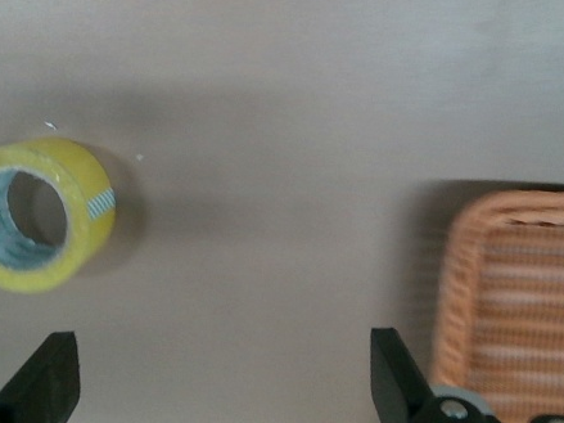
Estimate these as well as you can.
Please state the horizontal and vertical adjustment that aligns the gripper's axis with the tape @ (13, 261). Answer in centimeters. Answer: 16.3 centimeters left, 3.7 centimeters down
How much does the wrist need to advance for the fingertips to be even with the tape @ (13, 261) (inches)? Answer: 7.5 inches
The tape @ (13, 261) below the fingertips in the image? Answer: no
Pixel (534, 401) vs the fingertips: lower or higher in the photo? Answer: lower
